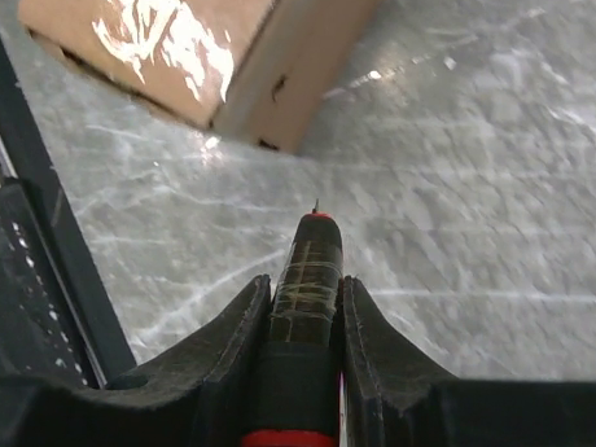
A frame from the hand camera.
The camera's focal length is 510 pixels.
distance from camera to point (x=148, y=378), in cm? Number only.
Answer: 7.9
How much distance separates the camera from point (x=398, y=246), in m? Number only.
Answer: 0.313
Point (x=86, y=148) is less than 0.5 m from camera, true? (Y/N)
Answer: Y
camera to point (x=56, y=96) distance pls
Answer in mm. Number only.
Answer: 330
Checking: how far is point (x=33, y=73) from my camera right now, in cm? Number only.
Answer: 33.0
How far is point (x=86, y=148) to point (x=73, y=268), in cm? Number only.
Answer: 8.1
